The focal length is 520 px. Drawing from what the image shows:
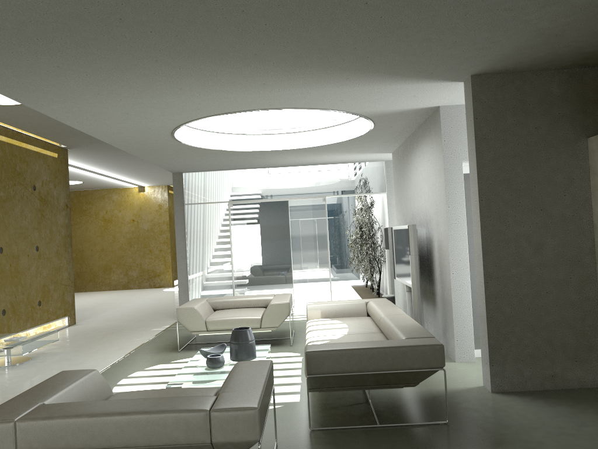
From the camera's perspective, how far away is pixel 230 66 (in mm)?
3858

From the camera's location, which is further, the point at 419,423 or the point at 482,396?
the point at 482,396

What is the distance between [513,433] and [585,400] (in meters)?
0.98

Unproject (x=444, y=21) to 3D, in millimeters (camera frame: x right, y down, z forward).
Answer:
(909, -1272, 3245)

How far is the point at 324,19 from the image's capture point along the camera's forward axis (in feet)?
10.2

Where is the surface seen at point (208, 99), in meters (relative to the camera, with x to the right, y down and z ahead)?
(-0.83, -1.14, 4.71)

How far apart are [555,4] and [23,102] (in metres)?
4.17

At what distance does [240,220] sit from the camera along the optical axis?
31.0 ft

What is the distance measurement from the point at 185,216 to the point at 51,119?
285 cm

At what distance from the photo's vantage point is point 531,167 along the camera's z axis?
4405mm

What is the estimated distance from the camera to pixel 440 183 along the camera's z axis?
562 cm

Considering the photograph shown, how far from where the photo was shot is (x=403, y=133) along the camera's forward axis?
6.89 metres

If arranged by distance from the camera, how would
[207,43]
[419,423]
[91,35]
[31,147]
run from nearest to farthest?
[91,35]
[207,43]
[419,423]
[31,147]

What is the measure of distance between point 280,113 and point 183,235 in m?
3.86

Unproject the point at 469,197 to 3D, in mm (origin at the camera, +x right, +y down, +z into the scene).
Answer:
(1847, -288, 5619)

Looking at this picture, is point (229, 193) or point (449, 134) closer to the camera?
point (449, 134)

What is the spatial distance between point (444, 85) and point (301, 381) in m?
3.09

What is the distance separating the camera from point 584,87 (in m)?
4.41

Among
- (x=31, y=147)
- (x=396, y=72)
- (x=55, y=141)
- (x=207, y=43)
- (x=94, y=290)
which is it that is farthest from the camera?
(x=94, y=290)

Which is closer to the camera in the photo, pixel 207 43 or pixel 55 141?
pixel 207 43

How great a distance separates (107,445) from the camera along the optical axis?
258 cm

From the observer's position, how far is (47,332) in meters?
7.00

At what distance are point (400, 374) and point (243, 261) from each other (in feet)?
19.4
